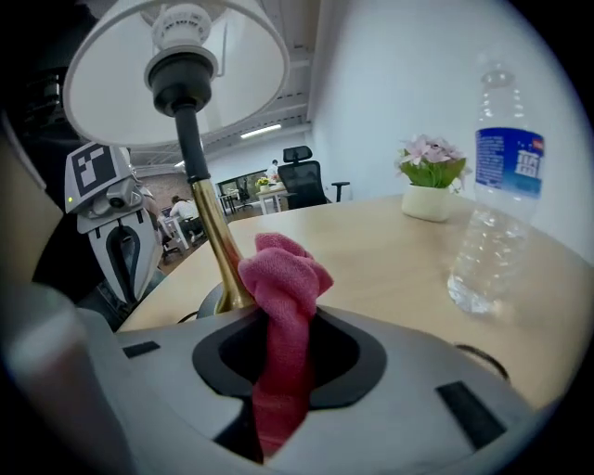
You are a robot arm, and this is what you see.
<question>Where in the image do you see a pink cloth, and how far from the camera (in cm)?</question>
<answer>(x=277, y=277), 9 cm</answer>
